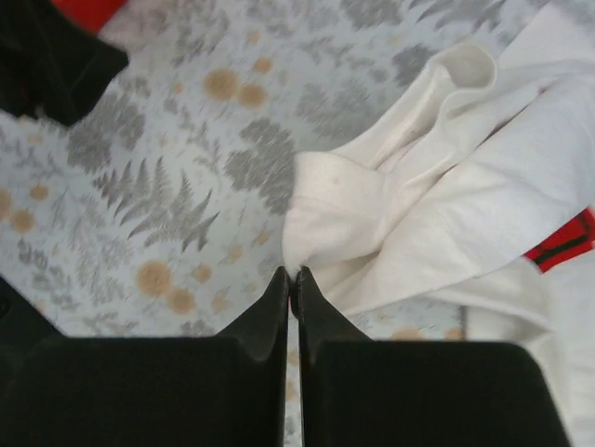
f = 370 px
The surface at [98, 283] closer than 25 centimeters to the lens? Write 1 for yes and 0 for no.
0
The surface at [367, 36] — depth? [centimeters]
That's 42.5 centimeters.
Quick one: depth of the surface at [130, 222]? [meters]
0.420 meters.
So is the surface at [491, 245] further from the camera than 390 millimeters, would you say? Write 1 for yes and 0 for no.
0
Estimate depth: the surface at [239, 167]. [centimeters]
41.9 centimeters.
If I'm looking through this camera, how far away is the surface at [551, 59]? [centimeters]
About 41.3 centimeters from the camera.
